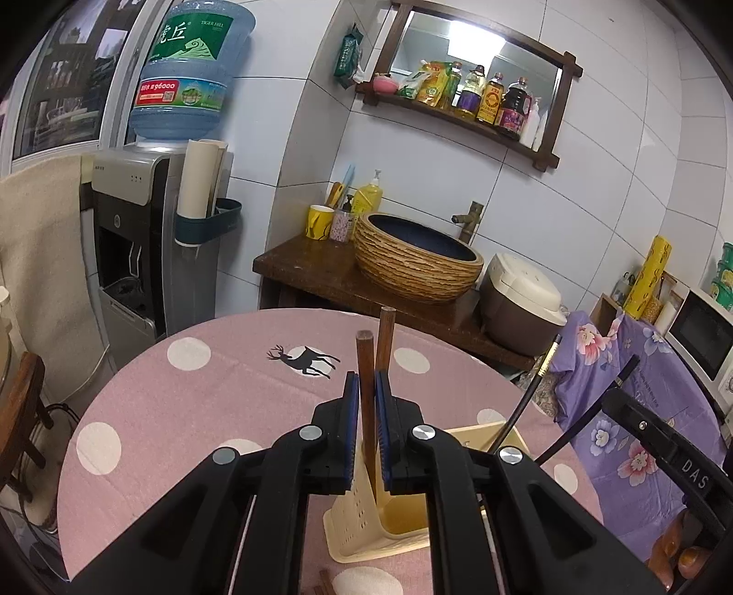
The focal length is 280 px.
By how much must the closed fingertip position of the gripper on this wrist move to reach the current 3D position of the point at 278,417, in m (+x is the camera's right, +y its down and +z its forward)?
(-0.110, 0.103, 0.191)

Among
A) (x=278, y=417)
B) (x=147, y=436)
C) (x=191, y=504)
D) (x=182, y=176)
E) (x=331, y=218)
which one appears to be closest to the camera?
(x=191, y=504)

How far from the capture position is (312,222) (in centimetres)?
87.1

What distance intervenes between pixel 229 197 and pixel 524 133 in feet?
3.123

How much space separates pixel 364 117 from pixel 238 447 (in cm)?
105.2

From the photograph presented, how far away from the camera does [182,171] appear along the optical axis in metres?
0.457

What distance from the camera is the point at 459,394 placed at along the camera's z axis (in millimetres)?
456

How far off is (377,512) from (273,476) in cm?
9.4

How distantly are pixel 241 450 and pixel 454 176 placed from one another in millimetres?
1006

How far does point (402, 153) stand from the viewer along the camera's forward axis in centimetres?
90.1

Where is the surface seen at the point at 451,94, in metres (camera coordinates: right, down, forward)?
(0.283, -0.712, 0.708)

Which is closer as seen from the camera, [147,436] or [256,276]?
[147,436]

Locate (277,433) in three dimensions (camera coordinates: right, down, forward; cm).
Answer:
(-10.6, 15.0, 29.9)

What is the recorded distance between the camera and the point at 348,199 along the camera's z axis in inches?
35.09

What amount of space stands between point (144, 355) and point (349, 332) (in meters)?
0.361

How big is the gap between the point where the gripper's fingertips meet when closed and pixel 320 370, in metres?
0.301

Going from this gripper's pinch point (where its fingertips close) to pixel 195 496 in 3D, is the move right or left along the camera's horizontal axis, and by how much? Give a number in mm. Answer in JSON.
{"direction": "left", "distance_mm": 43}

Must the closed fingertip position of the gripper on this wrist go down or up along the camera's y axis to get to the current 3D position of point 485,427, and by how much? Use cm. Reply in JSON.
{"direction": "down", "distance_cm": 6.3}

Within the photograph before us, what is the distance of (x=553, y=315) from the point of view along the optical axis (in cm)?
55.8

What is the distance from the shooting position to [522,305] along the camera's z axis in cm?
56.8

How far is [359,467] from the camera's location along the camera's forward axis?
0.147 metres

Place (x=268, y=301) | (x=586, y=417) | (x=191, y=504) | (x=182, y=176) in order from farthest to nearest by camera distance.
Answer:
(x=268, y=301)
(x=182, y=176)
(x=586, y=417)
(x=191, y=504)

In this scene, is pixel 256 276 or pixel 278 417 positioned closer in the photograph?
pixel 278 417

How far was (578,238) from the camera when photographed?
0.877 m

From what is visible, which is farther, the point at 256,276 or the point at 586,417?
the point at 256,276

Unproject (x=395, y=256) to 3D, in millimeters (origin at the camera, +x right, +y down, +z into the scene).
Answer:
(66, -116, 644)

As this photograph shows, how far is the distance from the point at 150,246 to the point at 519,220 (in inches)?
45.51
